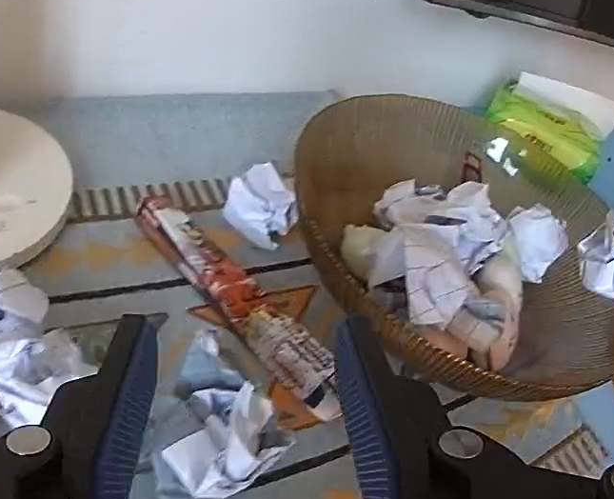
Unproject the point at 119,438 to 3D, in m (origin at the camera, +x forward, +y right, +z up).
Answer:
(0.086, -0.029, -0.031)

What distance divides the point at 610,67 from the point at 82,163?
75.2cm

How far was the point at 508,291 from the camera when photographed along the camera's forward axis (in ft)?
1.153

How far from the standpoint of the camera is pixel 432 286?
0.975ft

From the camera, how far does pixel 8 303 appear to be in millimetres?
248

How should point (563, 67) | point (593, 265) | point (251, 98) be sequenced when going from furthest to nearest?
point (563, 67), point (251, 98), point (593, 265)

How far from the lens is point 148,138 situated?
42.4 cm

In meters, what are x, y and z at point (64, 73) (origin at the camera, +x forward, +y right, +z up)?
(0.408, -0.186, 0.134)

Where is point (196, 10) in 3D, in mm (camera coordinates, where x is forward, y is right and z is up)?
(423, -84, 185)

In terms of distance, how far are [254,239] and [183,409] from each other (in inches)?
5.77

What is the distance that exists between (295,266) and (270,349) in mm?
82

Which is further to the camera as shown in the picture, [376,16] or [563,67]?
[563,67]

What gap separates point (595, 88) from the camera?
778 millimetres

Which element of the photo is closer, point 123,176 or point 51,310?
point 51,310

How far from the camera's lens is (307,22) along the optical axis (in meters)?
0.480

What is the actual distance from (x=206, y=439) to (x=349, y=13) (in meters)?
0.398

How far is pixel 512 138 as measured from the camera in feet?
1.525

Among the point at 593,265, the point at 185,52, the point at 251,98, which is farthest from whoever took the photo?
the point at 251,98

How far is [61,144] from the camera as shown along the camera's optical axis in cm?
39.0

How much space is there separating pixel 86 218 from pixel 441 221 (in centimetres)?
22.2

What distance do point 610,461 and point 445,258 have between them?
0.198 metres

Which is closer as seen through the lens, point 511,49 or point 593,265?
point 593,265

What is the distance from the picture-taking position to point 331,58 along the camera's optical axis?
0.522m
